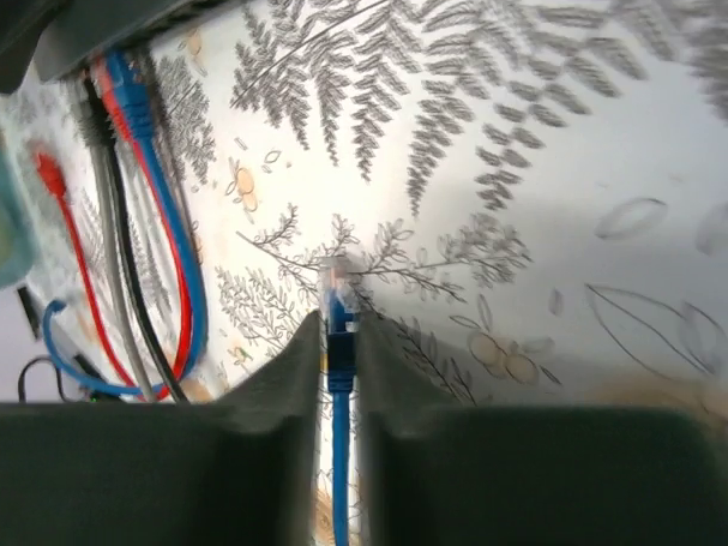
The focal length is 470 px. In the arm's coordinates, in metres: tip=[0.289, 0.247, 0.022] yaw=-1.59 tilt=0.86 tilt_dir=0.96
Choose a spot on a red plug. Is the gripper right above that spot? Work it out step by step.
Red plug: pixel (49, 171)
Going straight down, the gripper lands at: (340, 323)
Gap right in the image ≈ -0.297 m
Gap up in the image ≈ -0.002 m
Image right, in the arm's axes = (cos(yaw), sin(yaw)) = (cos(-1.59), sin(-1.59)) = (-0.019, -1.000)
Image up, in the arm's axes = (-sin(yaw), cos(yaw)) = (1.000, -0.019)
Move = gap right · image right + gap up · image up = -0.297 · (-0.019, -1.000) + (-0.002) · (1.000, -0.019) = (0.004, 0.297) m
Target = tip + move = (0.289, 0.247) + (0.004, 0.297) = (0.293, 0.544) m
Length of the move = √(0.004² + 0.297²) = 0.297 m
Lined up (within 0.02 m)? 0.297 ≥ 0.02, so no
